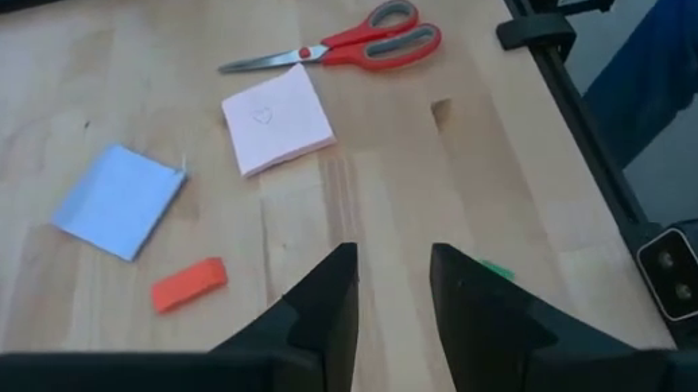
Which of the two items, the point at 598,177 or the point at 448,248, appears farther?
the point at 598,177

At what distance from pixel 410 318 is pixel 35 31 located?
0.484 metres

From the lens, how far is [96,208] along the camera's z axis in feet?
1.099

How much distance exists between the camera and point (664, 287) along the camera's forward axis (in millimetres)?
236

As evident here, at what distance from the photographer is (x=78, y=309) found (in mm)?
305

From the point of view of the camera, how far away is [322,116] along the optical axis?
33.3 centimetres

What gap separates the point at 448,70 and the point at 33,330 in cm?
36.0

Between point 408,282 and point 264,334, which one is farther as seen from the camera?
point 408,282

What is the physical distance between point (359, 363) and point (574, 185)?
0.605 ft

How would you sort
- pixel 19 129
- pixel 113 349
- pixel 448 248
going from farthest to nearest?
pixel 19 129, pixel 113 349, pixel 448 248

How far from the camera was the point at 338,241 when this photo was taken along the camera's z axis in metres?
0.299

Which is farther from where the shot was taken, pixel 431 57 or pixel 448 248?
pixel 431 57

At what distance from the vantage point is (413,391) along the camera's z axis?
0.250m

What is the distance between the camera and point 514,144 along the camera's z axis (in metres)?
0.313

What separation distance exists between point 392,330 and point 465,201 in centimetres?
10.0

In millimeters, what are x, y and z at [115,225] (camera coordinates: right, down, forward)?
(-175, 22, 328)

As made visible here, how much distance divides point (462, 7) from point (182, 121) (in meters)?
0.265

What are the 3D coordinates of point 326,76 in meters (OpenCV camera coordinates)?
(-0.019, -0.102, 0.369)

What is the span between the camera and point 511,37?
0.352 meters

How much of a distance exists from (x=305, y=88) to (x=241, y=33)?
0.115 meters

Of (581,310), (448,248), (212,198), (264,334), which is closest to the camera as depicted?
(264,334)

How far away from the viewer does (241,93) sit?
359 mm

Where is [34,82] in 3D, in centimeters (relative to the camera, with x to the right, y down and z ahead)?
(-30.5, -11.0, 42.2)
